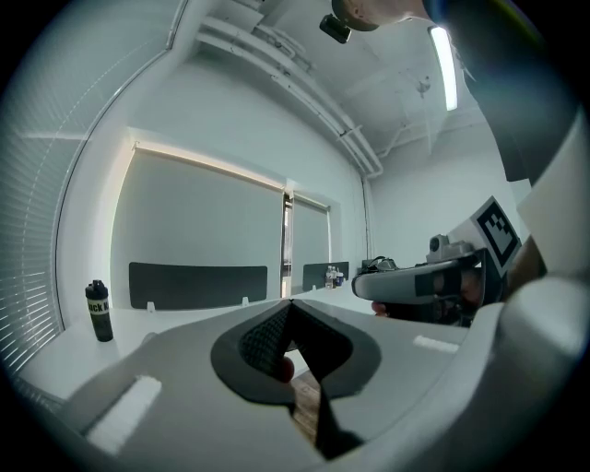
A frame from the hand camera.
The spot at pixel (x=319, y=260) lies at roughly 175cm from the camera.
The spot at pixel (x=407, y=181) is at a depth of 231cm.
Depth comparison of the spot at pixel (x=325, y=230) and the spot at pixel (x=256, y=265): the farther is the spot at pixel (x=325, y=230).
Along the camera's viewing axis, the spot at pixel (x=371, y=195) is 285cm out.
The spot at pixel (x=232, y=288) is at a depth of 77cm.
